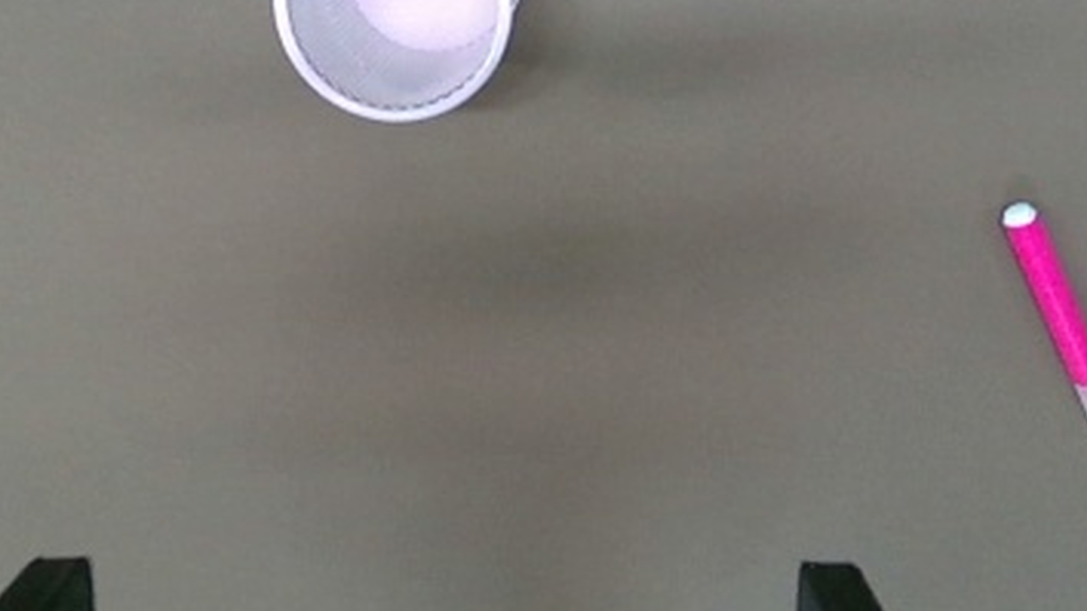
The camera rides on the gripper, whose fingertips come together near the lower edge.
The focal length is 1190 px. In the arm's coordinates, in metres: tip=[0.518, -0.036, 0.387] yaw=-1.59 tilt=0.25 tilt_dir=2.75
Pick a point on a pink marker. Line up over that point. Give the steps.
Pink marker: pixel (1024, 225)
Spot straight below the gripper: (582, 2)
Gap right in the picture ≈ 0.203 m
Gap up in the picture ≈ -0.101 m
Picture right, in the arm's axes = (cos(yaw), sin(yaw)) = (cos(-1.59), sin(-1.59)) = (-0.019, -1.000)
Picture up, in the arm's axes = (-sin(yaw), cos(yaw)) = (1.000, -0.019)
Move = gap right · picture right + gap up · picture up = 0.203 · (-0.019, -1.000) + (-0.101) · (1.000, -0.019) = (-0.105, -0.201) m
Target = tip + move = (0.518, -0.036) + (-0.105, -0.201) = (0.413, -0.237) m
Distance to move = √((-0.105)² + (-0.201)²) = 0.227 m
Already lined up (within 0.02 m)? 0.227 ≥ 0.02, so no
